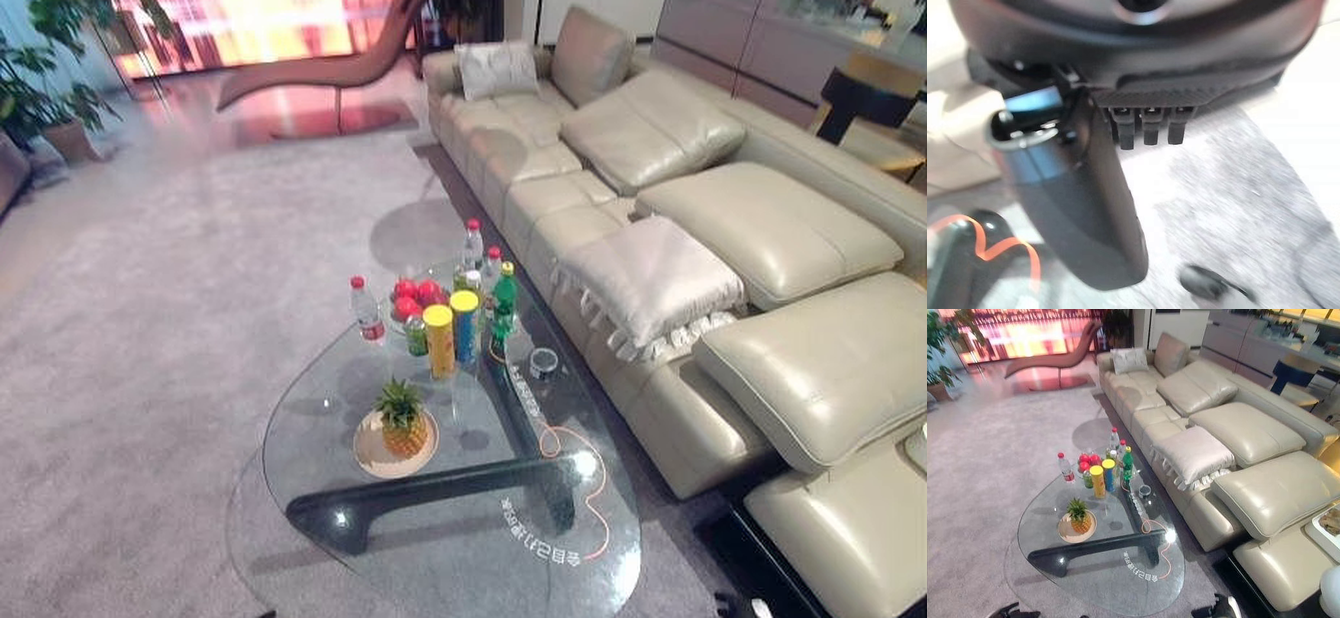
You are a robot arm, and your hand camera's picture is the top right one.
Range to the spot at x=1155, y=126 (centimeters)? Approximately 14.8 cm.
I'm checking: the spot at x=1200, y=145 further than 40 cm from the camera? yes
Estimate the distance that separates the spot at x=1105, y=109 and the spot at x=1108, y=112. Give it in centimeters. It's about 1.2 cm.
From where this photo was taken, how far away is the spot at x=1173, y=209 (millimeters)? About 594 mm.
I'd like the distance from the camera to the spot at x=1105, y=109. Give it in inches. The depth is 4.6 in.
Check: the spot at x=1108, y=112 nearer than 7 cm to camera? no
